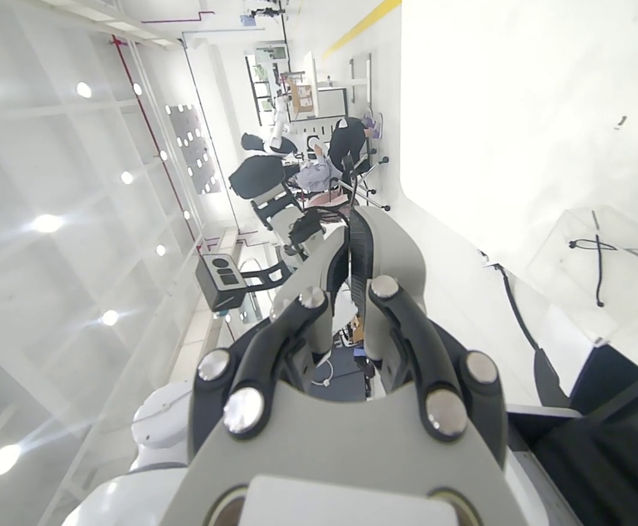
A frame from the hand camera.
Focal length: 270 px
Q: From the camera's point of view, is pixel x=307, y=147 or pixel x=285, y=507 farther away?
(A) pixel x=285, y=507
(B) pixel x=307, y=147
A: (B) pixel x=307, y=147
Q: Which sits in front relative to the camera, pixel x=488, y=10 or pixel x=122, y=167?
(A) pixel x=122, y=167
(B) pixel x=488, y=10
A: (B) pixel x=488, y=10
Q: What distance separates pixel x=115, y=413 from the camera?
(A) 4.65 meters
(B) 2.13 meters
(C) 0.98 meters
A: (A) 4.65 meters
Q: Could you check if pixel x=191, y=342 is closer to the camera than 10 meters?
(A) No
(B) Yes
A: (B) Yes
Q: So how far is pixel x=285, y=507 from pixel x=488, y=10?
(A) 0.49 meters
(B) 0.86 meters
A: (A) 0.49 meters
